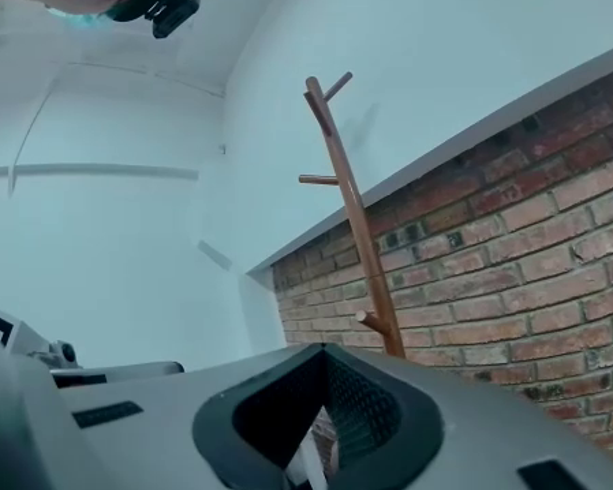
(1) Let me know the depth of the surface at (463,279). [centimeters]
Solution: 40.5 centimeters.
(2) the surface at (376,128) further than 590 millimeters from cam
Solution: No.
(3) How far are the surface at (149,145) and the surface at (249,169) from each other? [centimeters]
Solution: 78.4 centimeters.
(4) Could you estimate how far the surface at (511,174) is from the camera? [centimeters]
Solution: 30.8 centimeters.
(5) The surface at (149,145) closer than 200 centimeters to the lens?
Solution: Yes.
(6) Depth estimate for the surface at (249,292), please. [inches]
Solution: 43.6 inches.
